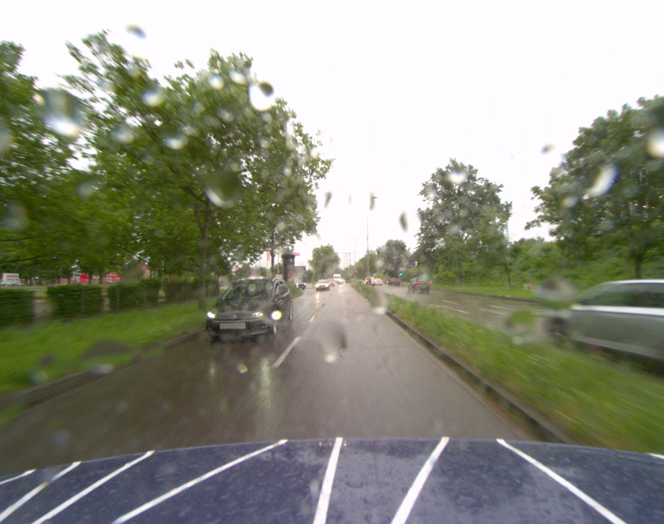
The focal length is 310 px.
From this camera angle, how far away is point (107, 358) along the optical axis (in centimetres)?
621

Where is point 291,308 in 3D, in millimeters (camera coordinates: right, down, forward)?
(-1494, 1766, 11724)

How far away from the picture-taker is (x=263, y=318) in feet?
27.1

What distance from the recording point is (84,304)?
54.8 ft

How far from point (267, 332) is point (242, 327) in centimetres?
66

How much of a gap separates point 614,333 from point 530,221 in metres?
34.4

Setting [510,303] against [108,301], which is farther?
[510,303]

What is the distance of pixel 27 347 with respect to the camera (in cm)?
734

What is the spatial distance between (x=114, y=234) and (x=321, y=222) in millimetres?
16080

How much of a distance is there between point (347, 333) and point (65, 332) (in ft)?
28.3

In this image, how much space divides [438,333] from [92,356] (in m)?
7.22

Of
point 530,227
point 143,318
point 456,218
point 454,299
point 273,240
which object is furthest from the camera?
point 456,218

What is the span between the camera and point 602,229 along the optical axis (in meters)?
16.8

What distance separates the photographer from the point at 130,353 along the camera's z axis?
681cm

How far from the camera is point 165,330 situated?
9035mm

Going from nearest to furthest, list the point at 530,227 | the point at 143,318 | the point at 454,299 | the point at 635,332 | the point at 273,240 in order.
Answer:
the point at 635,332 → the point at 143,318 → the point at 454,299 → the point at 273,240 → the point at 530,227

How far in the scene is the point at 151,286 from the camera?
878 inches

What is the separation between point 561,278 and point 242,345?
31.2 meters

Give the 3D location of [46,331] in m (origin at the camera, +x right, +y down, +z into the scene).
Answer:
(-8.99, 2.22, 10.01)

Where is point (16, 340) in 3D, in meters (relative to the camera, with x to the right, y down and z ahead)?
(-7.47, 1.88, 7.56)

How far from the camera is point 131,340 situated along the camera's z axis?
7505 millimetres

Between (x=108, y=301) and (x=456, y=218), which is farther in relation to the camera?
(x=456, y=218)

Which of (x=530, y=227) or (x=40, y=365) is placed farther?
(x=530, y=227)
